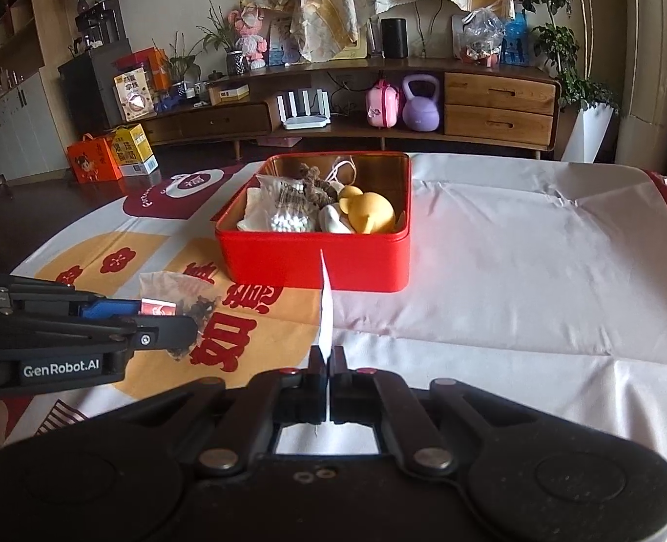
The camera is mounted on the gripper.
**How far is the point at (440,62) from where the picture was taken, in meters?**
1.391m

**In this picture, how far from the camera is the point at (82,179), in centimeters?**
206.8cm

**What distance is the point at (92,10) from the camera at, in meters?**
1.543m

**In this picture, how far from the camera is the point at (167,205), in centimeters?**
51.4cm

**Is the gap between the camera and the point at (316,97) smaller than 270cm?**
yes

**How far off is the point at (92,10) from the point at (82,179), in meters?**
1.231m

